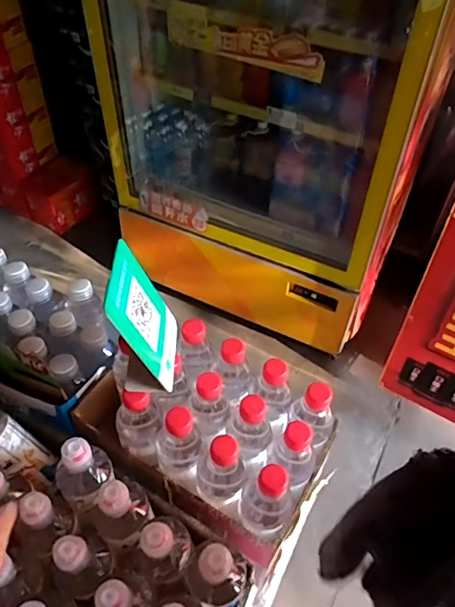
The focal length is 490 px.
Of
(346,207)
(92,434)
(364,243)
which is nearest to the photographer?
(92,434)

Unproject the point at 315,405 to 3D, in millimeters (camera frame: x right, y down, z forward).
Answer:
(107, 124, 590)

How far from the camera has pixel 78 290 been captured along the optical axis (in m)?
0.813

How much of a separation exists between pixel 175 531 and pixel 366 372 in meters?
1.404

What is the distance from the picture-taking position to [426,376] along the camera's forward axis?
1.466 meters

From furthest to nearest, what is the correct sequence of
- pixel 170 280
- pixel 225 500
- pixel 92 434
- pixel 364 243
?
pixel 170 280 > pixel 364 243 > pixel 92 434 > pixel 225 500

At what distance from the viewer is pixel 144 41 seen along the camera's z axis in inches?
83.96

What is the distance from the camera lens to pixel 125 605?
18.60 inches

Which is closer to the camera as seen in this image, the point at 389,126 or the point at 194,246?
the point at 389,126

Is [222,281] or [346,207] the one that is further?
[346,207]

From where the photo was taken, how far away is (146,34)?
6.930ft

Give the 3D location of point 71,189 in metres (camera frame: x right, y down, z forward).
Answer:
(-0.693, -0.506, 2.163)

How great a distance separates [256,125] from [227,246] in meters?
0.394

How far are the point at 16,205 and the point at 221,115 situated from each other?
3.995 ft

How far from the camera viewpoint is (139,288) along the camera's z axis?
0.567 metres

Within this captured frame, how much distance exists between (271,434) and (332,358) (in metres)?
1.221

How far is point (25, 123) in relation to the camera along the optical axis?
6.968ft

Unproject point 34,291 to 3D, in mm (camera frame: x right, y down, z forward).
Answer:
(-327, -20, 822)

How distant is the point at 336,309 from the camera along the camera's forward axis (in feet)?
5.139

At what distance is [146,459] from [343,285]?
1000 mm

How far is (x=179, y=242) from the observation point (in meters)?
1.716

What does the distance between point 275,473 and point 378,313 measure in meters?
1.495

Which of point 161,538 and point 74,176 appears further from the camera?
point 74,176
